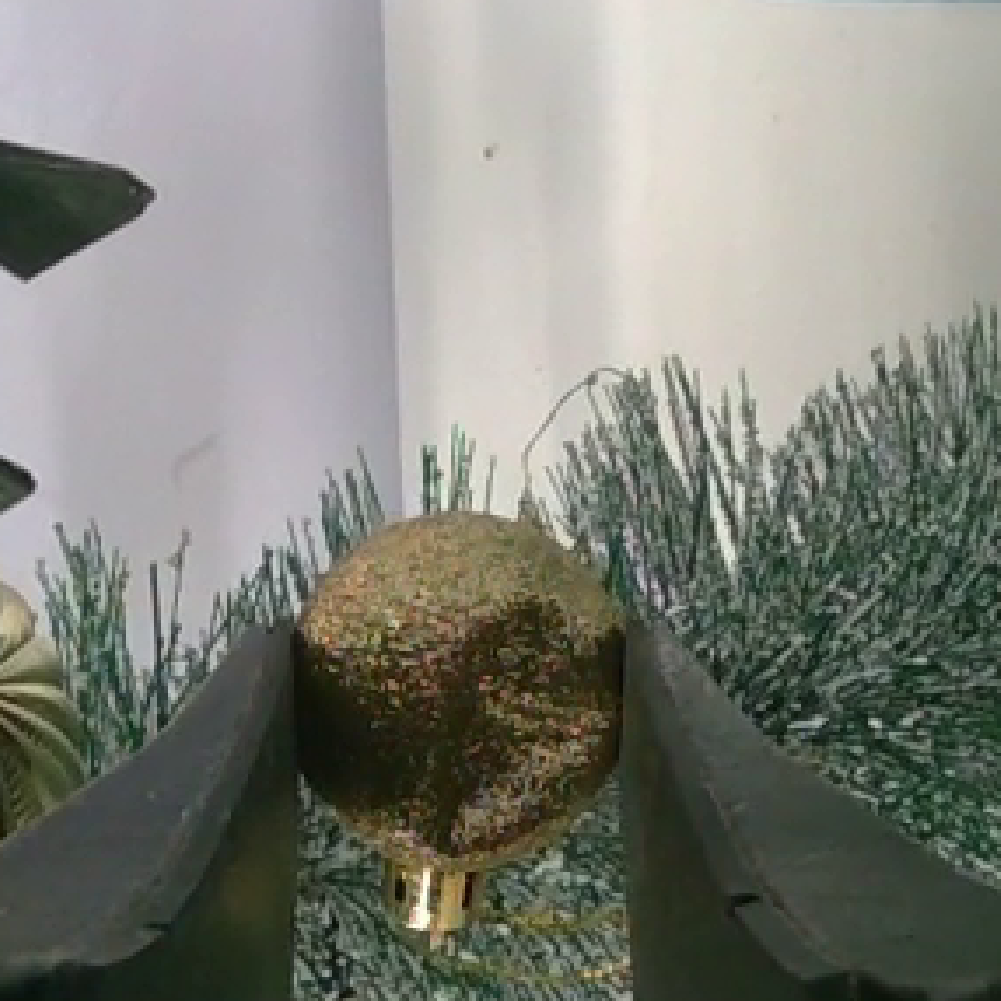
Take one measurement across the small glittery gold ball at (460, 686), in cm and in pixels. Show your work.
Real span ≈ 3.6 cm
Endpoints: (460, 512), (460, 866)
Span in the image = 866 - 512 = 354 px
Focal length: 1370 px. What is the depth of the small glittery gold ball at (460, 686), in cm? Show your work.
Depth = focal length × real span / span in the image = 1370 × 3.6 / 354 = 13.9 cm
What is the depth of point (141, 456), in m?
0.81
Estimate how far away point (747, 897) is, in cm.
8.0
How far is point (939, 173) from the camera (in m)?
0.37
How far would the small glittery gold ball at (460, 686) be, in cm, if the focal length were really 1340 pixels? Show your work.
Depth = focal length × real span / span in the image = 1340 × 3.6 / 354 = 13.6 cm
